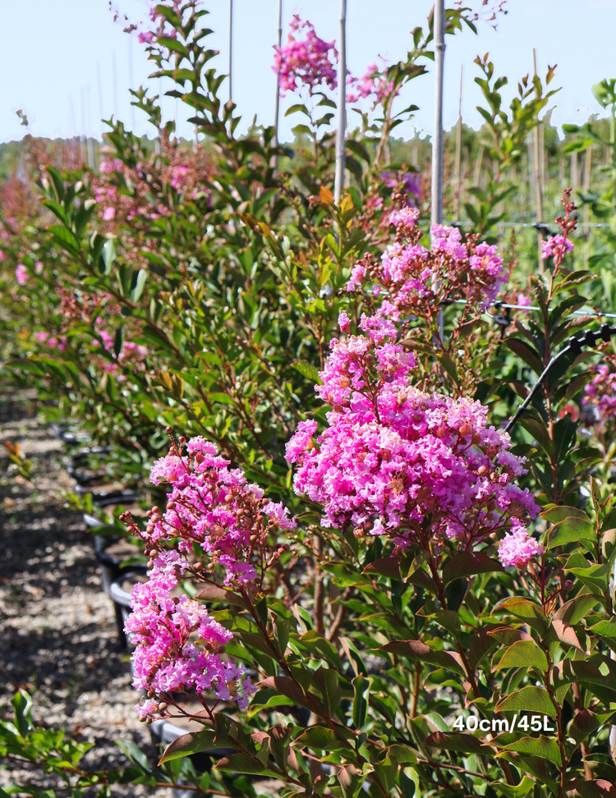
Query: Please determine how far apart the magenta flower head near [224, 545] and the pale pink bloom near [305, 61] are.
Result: That's roughly 89.3 cm.
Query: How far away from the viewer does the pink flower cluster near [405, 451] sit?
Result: About 82.1 cm from the camera.
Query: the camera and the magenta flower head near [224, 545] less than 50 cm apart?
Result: Nope
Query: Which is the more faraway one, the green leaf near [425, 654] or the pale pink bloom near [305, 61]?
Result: The pale pink bloom sits farther back.
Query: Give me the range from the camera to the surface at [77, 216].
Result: The surface at [77, 216] sits about 130.7 cm away.
